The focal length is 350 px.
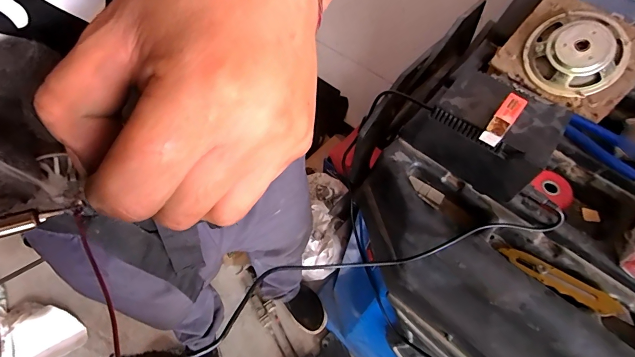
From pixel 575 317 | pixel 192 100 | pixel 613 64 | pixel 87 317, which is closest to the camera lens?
pixel 192 100

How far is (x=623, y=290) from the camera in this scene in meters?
0.449

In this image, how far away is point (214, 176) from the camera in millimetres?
120

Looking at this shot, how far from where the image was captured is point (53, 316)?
1125 mm

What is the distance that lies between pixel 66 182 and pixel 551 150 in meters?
0.500

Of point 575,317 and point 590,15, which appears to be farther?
point 590,15

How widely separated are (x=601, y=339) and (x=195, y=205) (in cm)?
49.5

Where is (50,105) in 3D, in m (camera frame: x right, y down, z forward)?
(-0.089, -0.024, 0.109)

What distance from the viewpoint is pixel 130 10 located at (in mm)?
110

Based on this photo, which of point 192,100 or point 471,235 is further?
point 471,235

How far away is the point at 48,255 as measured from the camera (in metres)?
0.402

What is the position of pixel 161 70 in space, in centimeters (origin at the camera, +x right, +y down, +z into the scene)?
(-4.6, -3.2, 9.9)

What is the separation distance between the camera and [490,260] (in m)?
0.459

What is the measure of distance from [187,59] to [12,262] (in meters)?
1.581

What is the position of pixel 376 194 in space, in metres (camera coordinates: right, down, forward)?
(0.092, 0.023, 0.575)

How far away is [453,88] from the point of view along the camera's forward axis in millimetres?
475

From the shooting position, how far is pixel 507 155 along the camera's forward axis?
481 mm

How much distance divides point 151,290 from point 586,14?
2.387ft

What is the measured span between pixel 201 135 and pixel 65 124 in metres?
0.052

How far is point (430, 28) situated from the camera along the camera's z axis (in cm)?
94.9

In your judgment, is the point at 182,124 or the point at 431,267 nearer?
the point at 182,124

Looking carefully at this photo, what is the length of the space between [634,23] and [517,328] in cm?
45.3

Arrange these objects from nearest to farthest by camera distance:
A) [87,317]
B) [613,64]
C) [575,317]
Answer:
[575,317]
[613,64]
[87,317]
